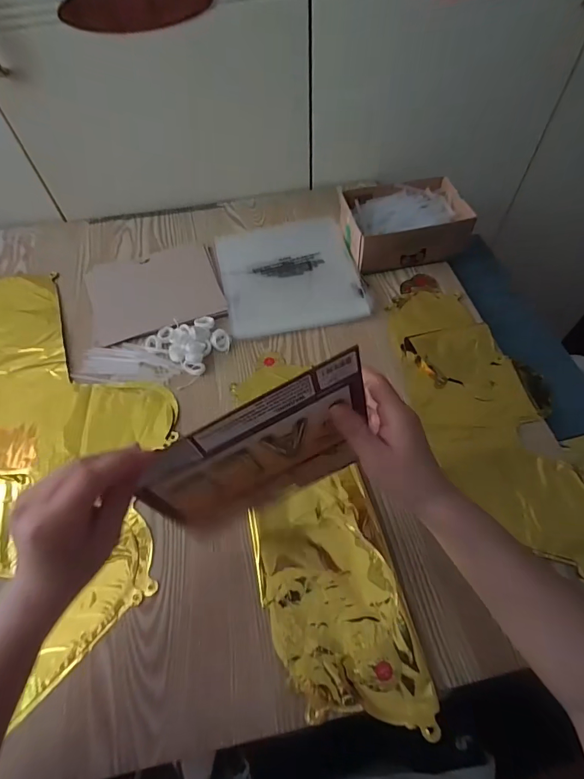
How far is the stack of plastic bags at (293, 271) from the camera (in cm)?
63.3
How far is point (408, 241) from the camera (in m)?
0.61
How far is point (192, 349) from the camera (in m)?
0.56
